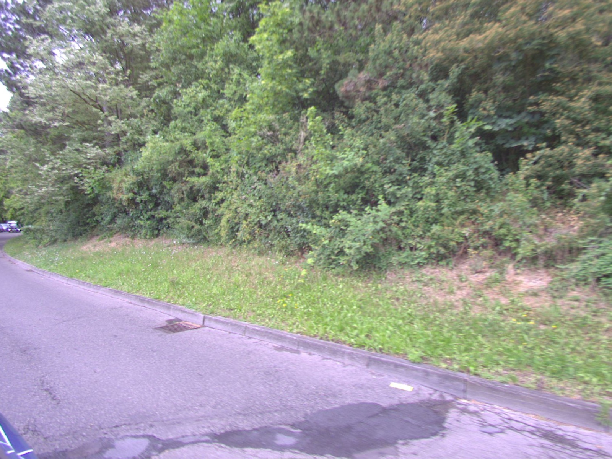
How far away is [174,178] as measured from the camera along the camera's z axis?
1151 cm

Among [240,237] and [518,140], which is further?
[240,237]

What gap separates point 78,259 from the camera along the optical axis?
11.7m

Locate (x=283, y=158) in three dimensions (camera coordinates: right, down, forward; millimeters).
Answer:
(-531, -1625, 8905)

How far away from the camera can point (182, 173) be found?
11.3 meters

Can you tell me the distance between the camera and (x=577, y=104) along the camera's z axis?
5.89 m

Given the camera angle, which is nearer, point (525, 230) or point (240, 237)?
point (525, 230)

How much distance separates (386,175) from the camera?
6.67m

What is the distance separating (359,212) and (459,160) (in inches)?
71.6

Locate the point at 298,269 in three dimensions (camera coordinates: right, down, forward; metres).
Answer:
(-0.14, 0.69, 6.73)

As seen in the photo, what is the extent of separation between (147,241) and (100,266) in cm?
263

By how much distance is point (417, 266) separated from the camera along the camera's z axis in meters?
5.87

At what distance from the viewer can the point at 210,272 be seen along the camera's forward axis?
751cm

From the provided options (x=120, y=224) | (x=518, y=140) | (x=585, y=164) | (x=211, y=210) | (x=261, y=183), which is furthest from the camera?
(x=120, y=224)

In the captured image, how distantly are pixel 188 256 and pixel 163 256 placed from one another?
1.23 m

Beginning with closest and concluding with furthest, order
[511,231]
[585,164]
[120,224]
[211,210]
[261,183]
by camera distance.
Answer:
[511,231] → [585,164] → [261,183] → [211,210] → [120,224]

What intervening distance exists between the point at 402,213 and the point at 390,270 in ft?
3.46

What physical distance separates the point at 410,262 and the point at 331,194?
1.94m

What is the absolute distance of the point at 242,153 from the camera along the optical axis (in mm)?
10044

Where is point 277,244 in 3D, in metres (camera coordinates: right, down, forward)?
(-0.60, 0.31, 7.89)

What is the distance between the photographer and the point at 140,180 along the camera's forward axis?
552 inches

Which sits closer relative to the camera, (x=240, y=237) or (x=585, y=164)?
(x=585, y=164)

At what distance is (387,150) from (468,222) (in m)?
1.95
